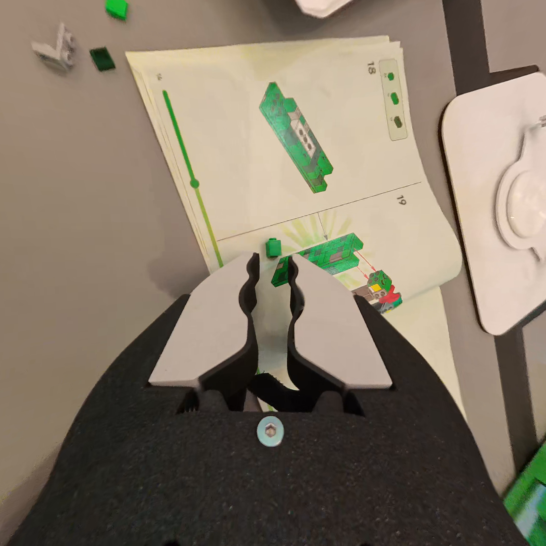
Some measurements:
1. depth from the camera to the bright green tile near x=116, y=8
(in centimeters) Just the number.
11.0
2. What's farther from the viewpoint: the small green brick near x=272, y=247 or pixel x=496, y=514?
small green brick near x=272, y=247
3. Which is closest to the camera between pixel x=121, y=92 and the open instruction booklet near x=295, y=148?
pixel x=121, y=92
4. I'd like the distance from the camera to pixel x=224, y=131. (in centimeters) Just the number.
13.4
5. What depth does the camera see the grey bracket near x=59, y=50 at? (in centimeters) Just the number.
10.1
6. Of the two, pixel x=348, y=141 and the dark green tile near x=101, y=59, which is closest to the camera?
dark green tile near x=101, y=59
